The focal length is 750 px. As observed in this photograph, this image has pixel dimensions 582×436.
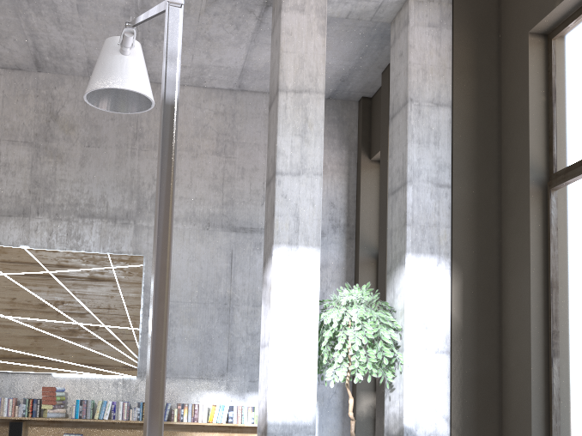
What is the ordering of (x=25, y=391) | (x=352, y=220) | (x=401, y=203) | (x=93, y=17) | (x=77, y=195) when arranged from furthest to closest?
(x=352, y=220)
(x=77, y=195)
(x=25, y=391)
(x=93, y=17)
(x=401, y=203)

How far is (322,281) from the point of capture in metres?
9.79

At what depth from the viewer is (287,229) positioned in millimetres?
6311

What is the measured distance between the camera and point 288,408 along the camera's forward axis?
6.00 m

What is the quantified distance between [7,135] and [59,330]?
100 inches

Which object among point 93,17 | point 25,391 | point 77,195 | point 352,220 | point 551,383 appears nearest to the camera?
point 551,383

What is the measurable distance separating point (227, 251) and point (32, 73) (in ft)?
11.0

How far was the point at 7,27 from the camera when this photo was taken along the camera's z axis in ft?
27.8

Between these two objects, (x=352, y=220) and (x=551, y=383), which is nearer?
(x=551, y=383)

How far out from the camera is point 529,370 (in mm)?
5956

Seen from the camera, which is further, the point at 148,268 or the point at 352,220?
the point at 352,220

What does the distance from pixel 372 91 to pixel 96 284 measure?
433 centimetres

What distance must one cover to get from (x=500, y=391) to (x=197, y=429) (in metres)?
4.15

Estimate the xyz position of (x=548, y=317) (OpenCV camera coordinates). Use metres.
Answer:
(2.03, 0.79, 6.02)

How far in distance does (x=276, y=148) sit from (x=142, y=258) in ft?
11.7

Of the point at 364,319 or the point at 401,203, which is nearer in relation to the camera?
the point at 364,319

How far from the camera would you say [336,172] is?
10.1m

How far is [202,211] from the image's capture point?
968 cm

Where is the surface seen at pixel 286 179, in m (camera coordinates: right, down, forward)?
(-0.04, -0.32, 6.40)

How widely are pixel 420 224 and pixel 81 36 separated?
4596 millimetres

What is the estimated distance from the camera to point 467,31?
7.02 m

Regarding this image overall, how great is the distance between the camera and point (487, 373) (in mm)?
6383

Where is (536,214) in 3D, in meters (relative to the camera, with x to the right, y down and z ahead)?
(1.98, -0.01, 6.22)
